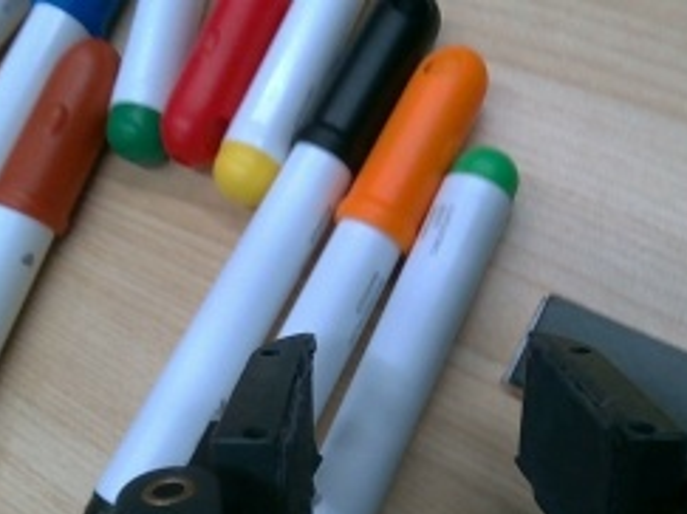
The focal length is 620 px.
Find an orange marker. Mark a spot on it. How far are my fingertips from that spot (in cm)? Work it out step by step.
Where the fingertips would meet: pixel (414, 374), depth ≈ 11.2 cm
Orange marker: pixel (385, 204), depth ≈ 12.4 cm
Ahead = object depth - fingertip depth = 12.4 - 11.2 = 1.2 cm
Right of the fingertips ≈ -0.5 cm
Down from the fingertips ≈ -3.4 cm
Straight-line distance = √(ahead² + right² + down²) = √(1.2² + (-0.5)² + (-3.4)²) = 3.6 cm
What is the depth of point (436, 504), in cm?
12.2
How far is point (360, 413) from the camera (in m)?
0.118
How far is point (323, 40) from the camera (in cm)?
13.8
